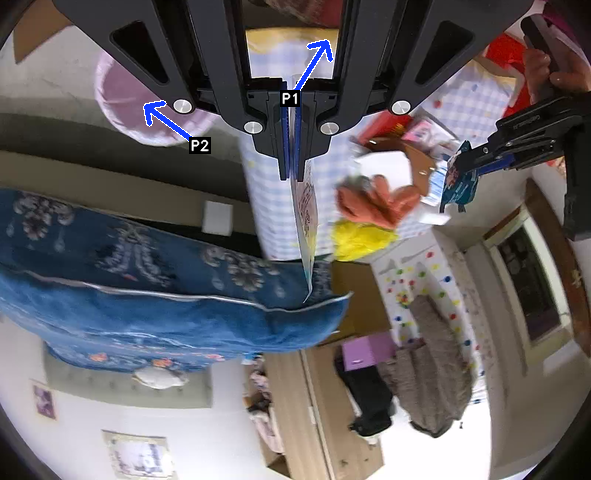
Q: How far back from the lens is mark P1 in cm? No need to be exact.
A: 17
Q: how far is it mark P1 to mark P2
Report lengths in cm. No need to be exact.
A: 41
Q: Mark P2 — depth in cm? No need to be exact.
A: 37
